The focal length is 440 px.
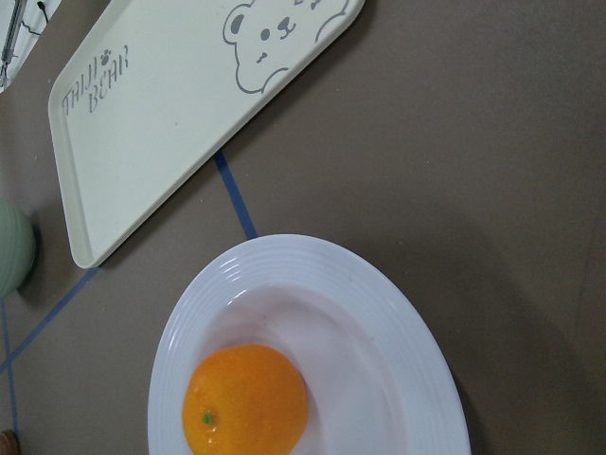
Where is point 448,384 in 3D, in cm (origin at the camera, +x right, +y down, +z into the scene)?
(6.5, 7.1, 19.7)

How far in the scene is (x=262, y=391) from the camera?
0.233 m

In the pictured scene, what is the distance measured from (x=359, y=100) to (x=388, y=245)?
0.097 m

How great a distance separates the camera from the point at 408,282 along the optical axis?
24.6 centimetres

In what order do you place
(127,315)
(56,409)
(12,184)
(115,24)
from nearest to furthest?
(127,315) < (56,409) < (115,24) < (12,184)

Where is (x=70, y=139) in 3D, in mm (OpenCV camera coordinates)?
(-267, -99, 501)

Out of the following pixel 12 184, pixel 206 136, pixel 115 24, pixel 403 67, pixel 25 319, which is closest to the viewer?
pixel 403 67

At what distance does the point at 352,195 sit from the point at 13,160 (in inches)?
21.14

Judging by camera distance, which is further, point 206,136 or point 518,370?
point 206,136

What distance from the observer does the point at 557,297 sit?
204 millimetres

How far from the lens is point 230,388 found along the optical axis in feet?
0.754

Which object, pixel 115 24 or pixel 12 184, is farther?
pixel 12 184

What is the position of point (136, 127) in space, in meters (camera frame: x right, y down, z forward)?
(-0.161, -0.095, 0.424)

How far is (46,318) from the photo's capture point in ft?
1.580

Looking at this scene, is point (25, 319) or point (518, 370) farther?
point (25, 319)

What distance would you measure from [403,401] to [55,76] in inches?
22.43

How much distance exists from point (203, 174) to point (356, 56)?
15.5 cm

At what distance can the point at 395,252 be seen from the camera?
0.253 meters

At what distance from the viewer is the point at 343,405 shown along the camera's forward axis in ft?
0.800

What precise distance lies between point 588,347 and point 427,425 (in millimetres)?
80

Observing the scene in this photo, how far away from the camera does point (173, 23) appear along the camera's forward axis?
410 millimetres

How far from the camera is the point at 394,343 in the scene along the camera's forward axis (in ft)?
0.701

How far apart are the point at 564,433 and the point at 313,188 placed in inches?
7.46
